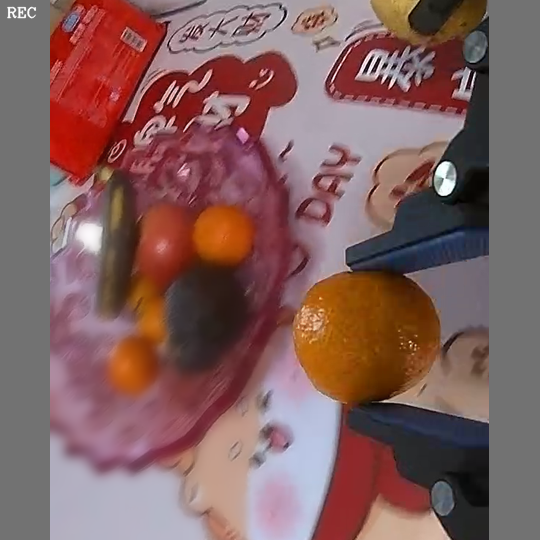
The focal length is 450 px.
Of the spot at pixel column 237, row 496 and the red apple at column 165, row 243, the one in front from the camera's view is the spot at pixel column 237, row 496.
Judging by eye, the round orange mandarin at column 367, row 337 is 103 millimeters from the camera.
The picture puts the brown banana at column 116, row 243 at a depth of 332 millimeters.
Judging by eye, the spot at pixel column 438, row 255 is 94 millimeters from the camera.
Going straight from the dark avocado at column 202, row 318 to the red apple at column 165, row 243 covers 87 millimeters.
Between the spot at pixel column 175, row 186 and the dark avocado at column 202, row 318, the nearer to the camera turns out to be the dark avocado at column 202, row 318.
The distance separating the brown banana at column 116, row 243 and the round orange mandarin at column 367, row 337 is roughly 271 millimeters.
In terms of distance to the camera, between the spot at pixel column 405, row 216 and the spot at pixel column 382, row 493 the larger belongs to the spot at pixel column 382, row 493.
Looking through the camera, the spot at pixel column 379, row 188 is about 316 millimeters away.
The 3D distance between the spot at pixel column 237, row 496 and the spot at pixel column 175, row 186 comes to 259 millimeters.
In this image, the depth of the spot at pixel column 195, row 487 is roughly 303 millimeters.
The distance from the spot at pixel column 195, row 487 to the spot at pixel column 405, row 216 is 285 millimeters.
